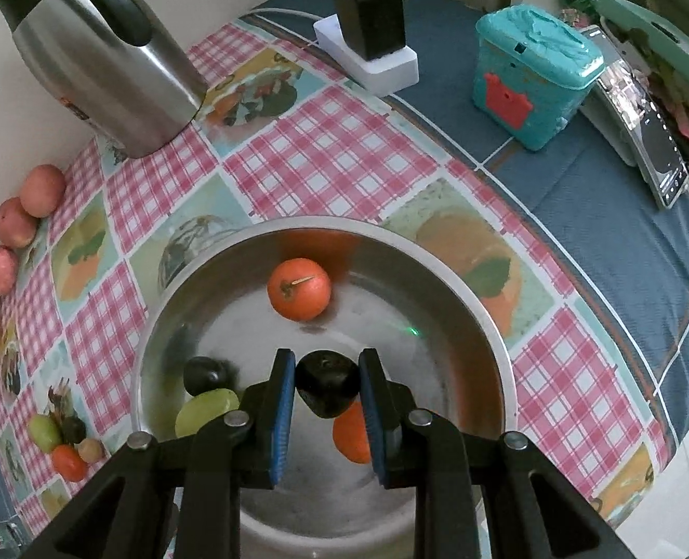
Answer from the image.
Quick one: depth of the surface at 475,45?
9.0 in

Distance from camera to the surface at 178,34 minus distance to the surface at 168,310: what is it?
4.1 in

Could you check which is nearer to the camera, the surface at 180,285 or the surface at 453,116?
the surface at 180,285

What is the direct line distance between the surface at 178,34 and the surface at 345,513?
20.9 in

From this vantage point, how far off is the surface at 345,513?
6.3 in

